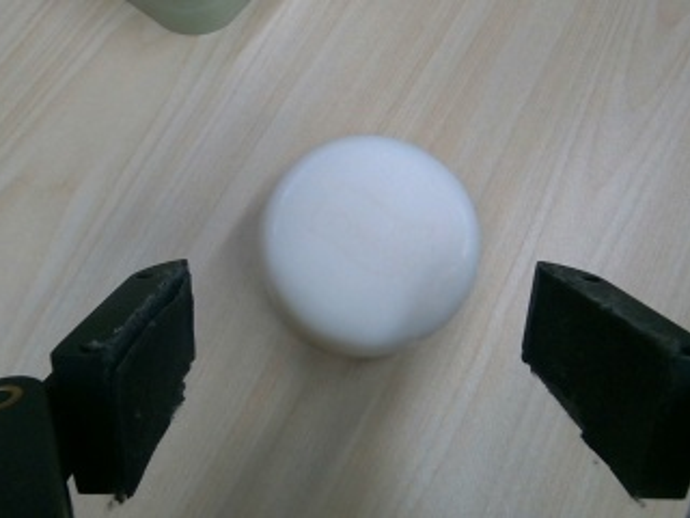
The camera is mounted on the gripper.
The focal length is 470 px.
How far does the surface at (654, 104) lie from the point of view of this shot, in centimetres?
19.1
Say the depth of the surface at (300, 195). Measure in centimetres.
13.2
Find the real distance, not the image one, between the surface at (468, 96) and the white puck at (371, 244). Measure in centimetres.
9.0
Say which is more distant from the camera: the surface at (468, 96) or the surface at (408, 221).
surface at (468, 96)
